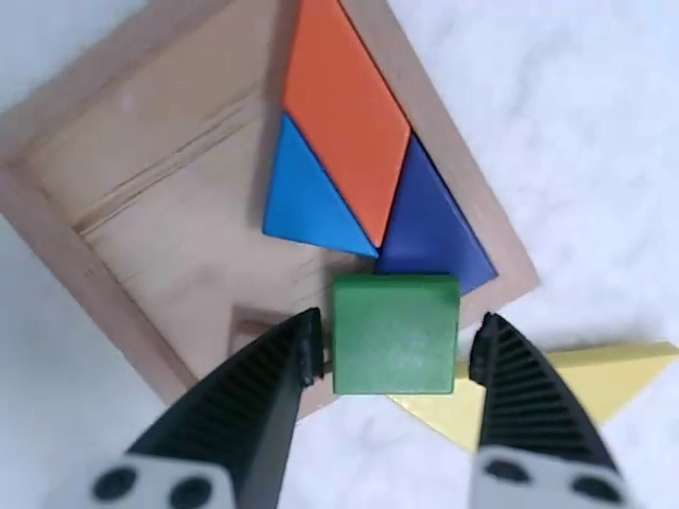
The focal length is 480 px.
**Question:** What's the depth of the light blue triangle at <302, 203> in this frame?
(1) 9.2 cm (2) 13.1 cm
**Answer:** (2)

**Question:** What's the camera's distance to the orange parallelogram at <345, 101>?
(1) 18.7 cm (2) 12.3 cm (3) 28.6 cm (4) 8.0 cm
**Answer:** (2)

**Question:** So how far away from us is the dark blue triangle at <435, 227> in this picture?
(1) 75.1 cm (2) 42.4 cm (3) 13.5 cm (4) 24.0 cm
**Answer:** (3)

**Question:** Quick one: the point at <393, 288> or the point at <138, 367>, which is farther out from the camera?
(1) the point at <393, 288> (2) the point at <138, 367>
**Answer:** (2)

